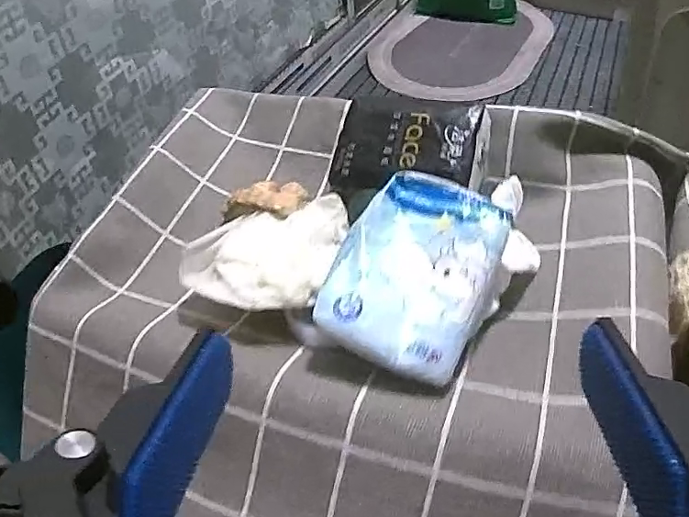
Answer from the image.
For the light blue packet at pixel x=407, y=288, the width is 6 cm.
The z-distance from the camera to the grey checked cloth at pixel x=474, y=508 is 16 cm.
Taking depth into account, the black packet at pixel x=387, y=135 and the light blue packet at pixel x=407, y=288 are 10 cm apart.
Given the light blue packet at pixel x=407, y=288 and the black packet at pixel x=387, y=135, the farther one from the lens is the black packet.
